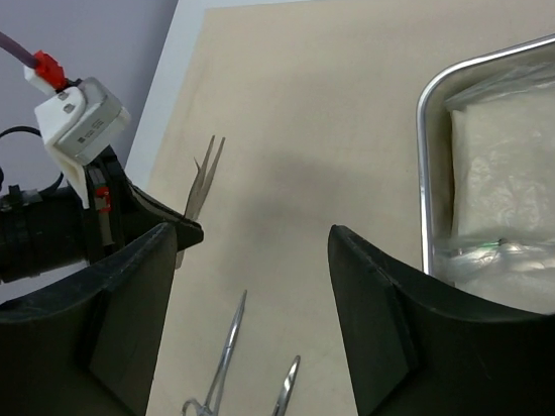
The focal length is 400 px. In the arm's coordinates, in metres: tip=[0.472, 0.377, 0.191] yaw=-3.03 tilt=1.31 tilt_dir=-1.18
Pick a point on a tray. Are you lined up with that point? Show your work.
Tray: pixel (425, 190)
Spot straight below the gripper: (434, 265)
Offset right in the image: about 0.016 m, after correcting for the viewing angle (in raw pixels, the point is left of the landing spot)
Offset up in the image: about 0.041 m
Image right, in the arm's axes = (cos(yaw), sin(yaw)) = (cos(-3.03), sin(-3.03)) = (-0.994, -0.111)
Image up, in the arm's axes = (-sin(yaw), cos(yaw)) = (0.111, -0.994)
Move = offset right * image right + offset up * image up = 0.016 * (-0.994, -0.111) + 0.041 * (0.111, -0.994) = (-0.011, -0.043) m
Target = tip + move = (0.472, 0.377) + (-0.011, -0.043) = (0.461, 0.334) m
Length of the move = sqrt((-0.011)^2 + (-0.043)^2) = 0.044 m
Lined up (within 0.02 m)? 0.044 >= 0.02, so no
